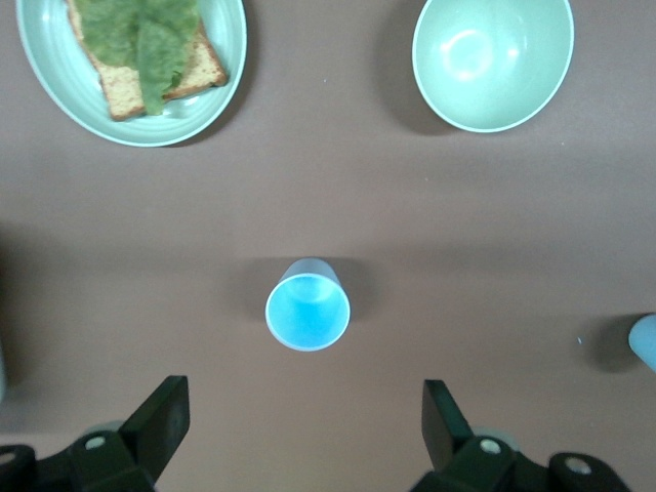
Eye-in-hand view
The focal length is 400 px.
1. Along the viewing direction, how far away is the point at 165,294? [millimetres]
449mm.
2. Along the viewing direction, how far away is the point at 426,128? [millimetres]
401mm.
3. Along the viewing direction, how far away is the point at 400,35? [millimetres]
377mm.
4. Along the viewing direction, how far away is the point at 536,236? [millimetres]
435mm.
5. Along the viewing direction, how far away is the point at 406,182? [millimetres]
417mm.
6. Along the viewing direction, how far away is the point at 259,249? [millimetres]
436mm.
